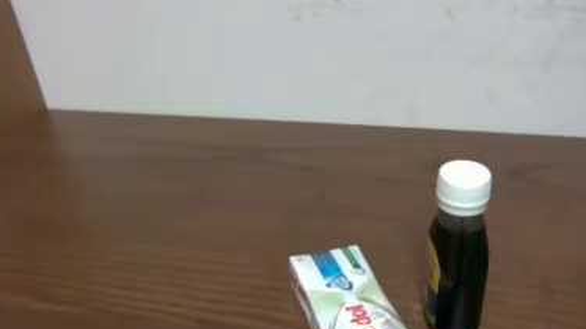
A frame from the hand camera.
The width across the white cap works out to 1.1 inches.
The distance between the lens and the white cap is 10.9 inches.
